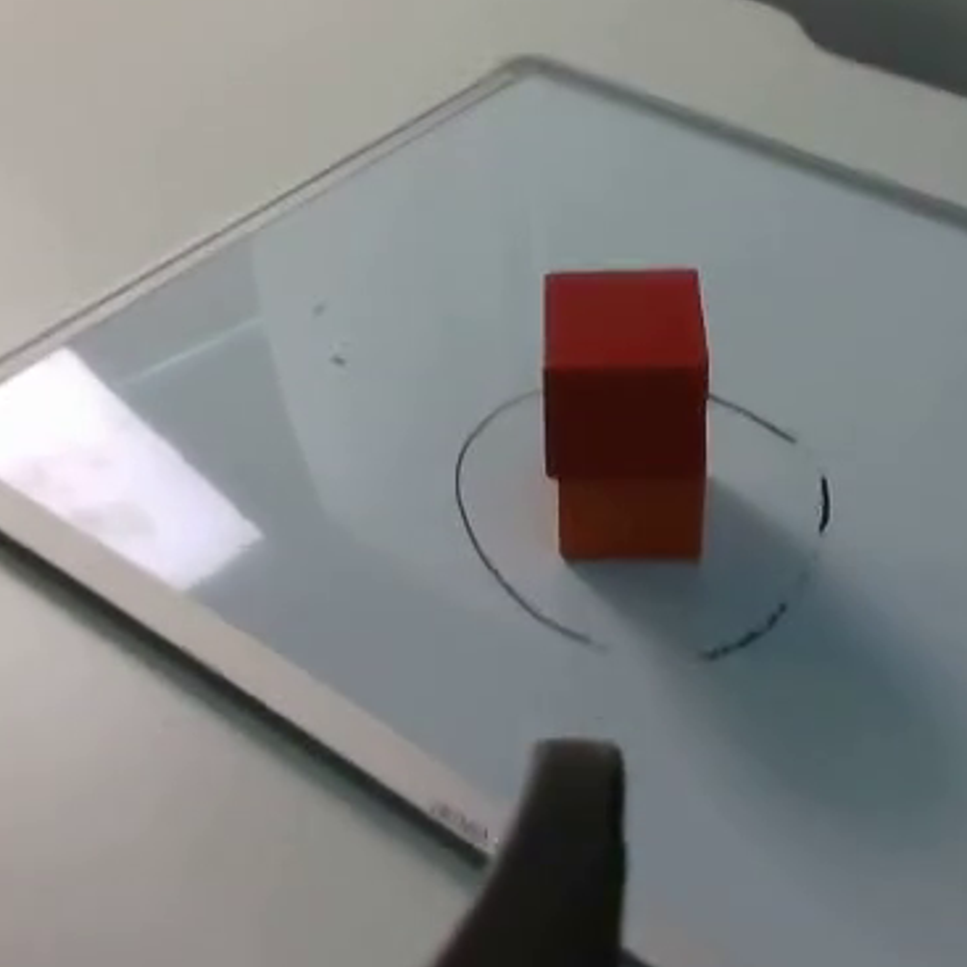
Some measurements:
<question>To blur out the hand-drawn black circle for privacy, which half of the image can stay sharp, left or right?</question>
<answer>left</answer>
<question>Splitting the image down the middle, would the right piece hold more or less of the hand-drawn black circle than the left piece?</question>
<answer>more</answer>
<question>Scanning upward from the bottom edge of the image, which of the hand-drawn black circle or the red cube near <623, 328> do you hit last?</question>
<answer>the red cube</answer>
